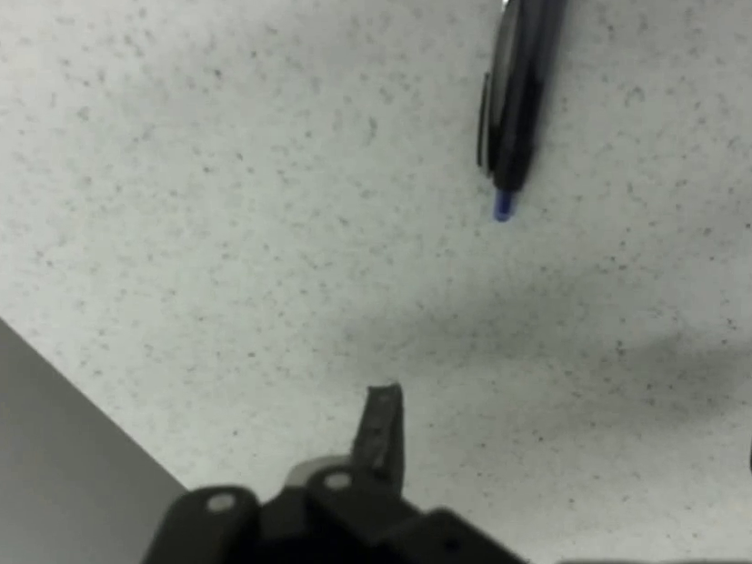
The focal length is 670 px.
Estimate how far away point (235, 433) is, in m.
0.252
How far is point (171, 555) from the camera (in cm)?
9.7
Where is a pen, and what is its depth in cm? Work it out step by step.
Pixel: (515, 78)
Edge pixels: (481, 100), (541, 112)
Span in the image = √((541 − 481)² + (112 − 100)²) = 61 px
Physical span ≈ 1.5 cm
Depth = focal length × physical span / span in the image = 670 × 1.5 / 61 = 16.5 cm
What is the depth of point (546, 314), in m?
0.210
